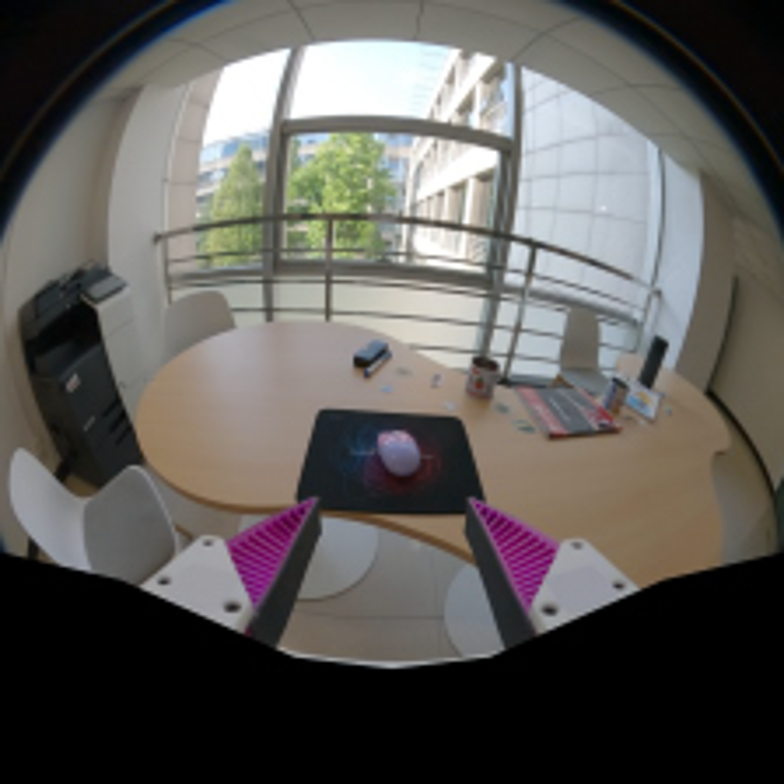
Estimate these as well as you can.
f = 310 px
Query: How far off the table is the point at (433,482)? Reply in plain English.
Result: It's 0 millimeters up.
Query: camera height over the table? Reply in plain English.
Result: The camera is at 385 millimeters.
